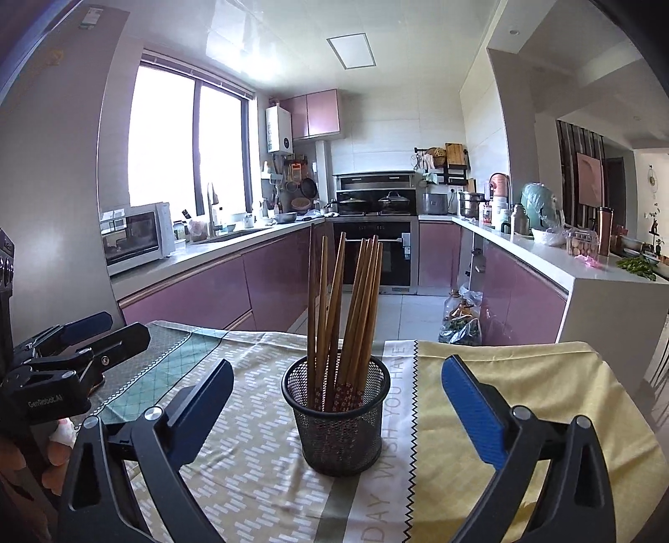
Operator: I'd like the distance from the camera to point 249,300. Give it in m. Reply in plain English.
Robot: Seen from the camera, point 249,300 lies at a depth of 1.32 m.
Operator: I'd like the distance from the camera to point 360,76. Give it in m. Reply in plain English.
Robot: Seen from the camera, point 360,76 lies at a depth of 1.92 m.
Operator: I'd like the distance from the camera to point 220,265. Give it in m. Reply in plain English.
Robot: Seen from the camera, point 220,265 lies at a depth of 1.08 m.
Operator: I'd like the distance from the camera to point 455,191. Give it in m. Reply in plain English.
Robot: Seen from the camera, point 455,191 lies at a depth of 2.45 m.
Operator: I'd like the distance from the camera to point 384,322. Give it in m. Reply in plain English.
Robot: Seen from the camera, point 384,322 lies at a depth of 2.02 m.
Operator: I'd like the distance from the camera to point 324,287. Give it in m. Reply in plain English.
Robot: Seen from the camera, point 324,287 lies at a depth of 0.22 m.
